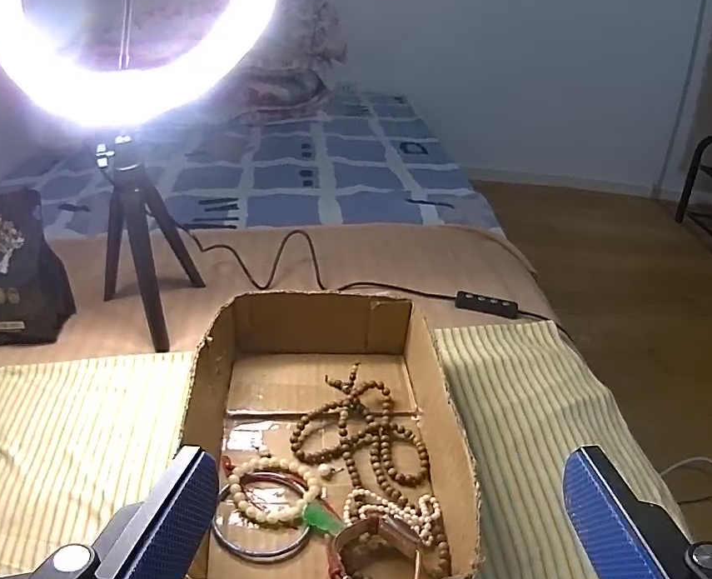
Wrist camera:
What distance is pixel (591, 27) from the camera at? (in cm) 152.8
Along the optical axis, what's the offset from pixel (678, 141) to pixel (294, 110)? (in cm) -56.2
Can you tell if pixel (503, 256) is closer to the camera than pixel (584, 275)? yes
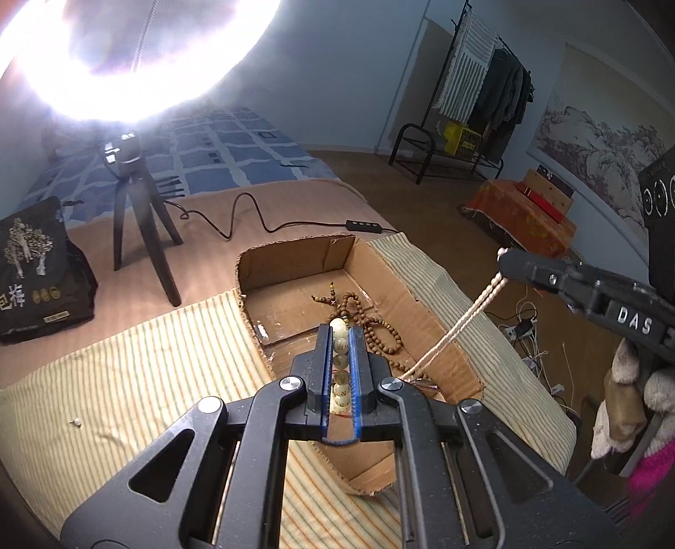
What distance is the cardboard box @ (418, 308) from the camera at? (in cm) 28.3
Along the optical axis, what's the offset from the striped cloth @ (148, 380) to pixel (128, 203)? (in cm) 19.6
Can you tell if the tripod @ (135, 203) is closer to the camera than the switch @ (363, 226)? yes
